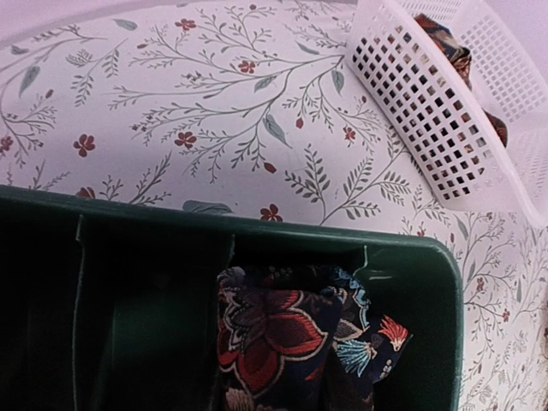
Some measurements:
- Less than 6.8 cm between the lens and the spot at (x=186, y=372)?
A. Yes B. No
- B
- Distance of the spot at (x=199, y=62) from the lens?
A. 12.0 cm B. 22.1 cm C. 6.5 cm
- B
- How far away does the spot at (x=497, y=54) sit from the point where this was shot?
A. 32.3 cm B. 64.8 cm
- A
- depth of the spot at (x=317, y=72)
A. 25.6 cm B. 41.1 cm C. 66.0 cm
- A
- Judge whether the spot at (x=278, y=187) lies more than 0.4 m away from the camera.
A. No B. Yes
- A
